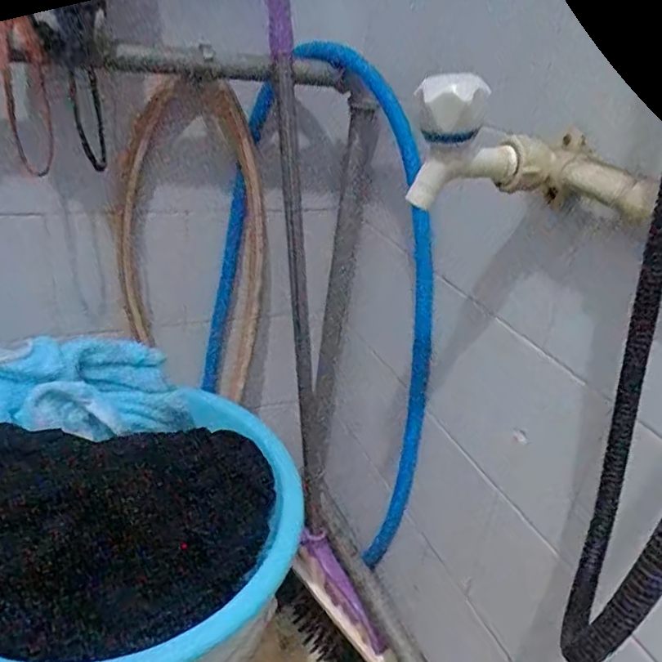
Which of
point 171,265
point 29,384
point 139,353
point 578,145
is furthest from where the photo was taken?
point 171,265

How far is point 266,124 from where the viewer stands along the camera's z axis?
62.8cm

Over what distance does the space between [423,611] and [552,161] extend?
53.1cm

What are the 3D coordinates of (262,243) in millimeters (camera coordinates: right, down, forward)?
(-83, -107, 709)

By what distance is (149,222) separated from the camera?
66.2 cm

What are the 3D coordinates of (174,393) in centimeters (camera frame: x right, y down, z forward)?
(-16.2, 6.5, 60.5)

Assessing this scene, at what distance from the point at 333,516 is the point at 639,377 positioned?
1.740ft

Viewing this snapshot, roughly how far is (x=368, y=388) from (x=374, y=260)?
0.172 metres

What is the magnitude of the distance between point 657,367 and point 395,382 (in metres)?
0.417

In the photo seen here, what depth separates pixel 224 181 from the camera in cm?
70.2

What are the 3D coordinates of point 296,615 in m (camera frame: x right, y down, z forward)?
(-0.052, 0.422, 0.868)

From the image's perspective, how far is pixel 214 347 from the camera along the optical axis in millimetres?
770

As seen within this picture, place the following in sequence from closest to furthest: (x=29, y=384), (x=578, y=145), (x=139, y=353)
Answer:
(x=578, y=145), (x=29, y=384), (x=139, y=353)

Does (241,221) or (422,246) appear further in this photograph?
(241,221)

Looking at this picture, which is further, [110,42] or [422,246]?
[422,246]

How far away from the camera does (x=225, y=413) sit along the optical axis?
2.105 feet

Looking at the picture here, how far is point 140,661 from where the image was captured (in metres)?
0.417

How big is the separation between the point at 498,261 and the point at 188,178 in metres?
0.355

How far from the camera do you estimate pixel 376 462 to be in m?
0.776

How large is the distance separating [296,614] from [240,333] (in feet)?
1.427

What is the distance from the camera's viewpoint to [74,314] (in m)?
0.751

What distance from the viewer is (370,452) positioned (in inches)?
30.56

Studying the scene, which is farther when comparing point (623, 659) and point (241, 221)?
point (241, 221)
